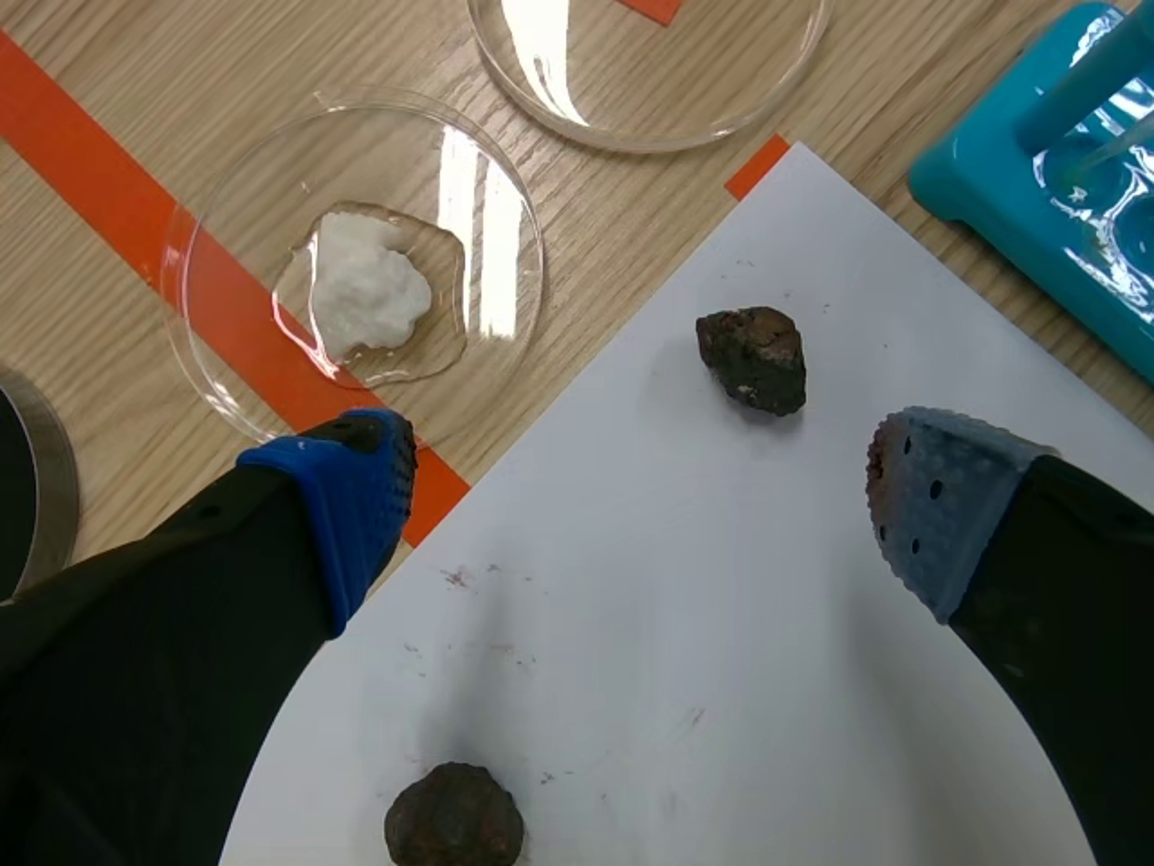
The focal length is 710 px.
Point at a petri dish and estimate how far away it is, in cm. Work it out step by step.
Location: (615, 80)
Edges: (494, 76), (799, 76)
Apparent span = 799 - 494 = 305 px
Physical span ~ 7.6 cm
Depth = focal length * physical span / apparent span = 710 * 7.6 / 305 = 17.7 cm
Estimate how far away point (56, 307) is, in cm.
17.8
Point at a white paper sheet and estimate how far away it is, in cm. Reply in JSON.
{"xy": [659, 623], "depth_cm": 16.4}
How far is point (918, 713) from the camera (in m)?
0.160
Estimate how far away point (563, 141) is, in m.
0.177
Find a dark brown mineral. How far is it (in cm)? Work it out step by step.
Location: (455, 819)
Edges: (388, 814), (520, 814)
Apparent span = 520 - 388 = 132 px
Physical span ~ 2.9 cm
Depth = focal length * physical span / apparent span = 710 * 2.9 / 132 = 15.6 cm
